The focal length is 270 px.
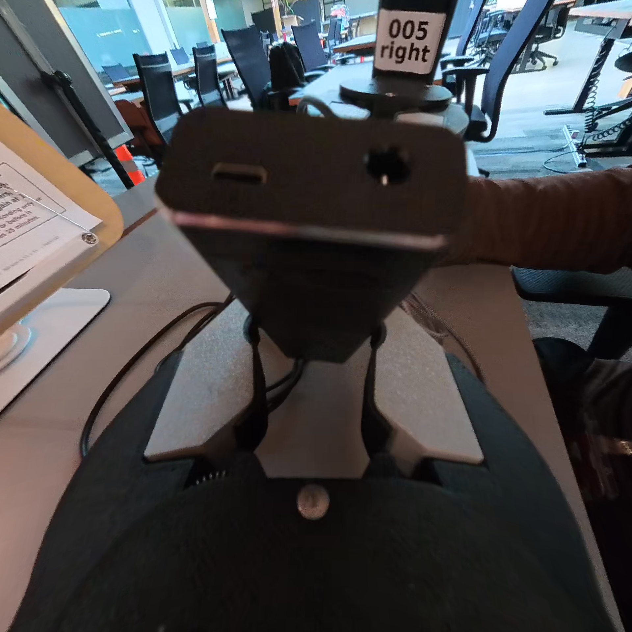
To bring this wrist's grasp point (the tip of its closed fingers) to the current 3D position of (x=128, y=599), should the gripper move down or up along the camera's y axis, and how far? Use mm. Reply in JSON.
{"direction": "down", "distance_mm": 57}

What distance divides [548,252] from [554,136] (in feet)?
10.721

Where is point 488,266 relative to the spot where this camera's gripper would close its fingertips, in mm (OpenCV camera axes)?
(192, -40, 142)

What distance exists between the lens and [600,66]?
2.334 metres

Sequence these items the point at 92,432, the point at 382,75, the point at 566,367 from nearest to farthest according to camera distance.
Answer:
the point at 382,75 → the point at 92,432 → the point at 566,367

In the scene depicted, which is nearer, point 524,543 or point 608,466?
point 524,543

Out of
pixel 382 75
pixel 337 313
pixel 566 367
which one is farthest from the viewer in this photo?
pixel 566 367

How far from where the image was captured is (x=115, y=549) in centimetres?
4.4

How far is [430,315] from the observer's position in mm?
258

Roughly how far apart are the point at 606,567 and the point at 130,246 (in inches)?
26.94

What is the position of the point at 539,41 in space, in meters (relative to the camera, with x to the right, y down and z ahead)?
(3.460, -4.252, 4.114)

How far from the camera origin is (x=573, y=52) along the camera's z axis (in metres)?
3.960

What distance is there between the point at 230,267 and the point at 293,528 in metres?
0.053

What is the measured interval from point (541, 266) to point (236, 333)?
14.05 inches

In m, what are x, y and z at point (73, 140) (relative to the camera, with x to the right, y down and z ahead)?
(-0.599, -0.434, 0.656)

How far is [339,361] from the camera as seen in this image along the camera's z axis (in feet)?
0.566

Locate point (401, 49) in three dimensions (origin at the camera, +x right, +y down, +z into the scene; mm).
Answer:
(56, -176, 175)

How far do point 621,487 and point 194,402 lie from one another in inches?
14.03

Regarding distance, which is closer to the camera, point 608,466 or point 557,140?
point 608,466

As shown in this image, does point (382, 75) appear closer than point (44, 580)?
No

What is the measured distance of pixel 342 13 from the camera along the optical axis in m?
4.919

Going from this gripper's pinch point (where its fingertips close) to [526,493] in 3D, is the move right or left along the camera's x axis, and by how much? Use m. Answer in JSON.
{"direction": "right", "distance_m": 0.044}

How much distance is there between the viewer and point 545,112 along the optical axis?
2.839 m

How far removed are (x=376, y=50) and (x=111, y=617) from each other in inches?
10.81

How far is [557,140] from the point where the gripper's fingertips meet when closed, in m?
3.415

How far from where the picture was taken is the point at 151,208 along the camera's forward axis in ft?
1.774

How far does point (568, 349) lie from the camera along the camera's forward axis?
1.197 ft
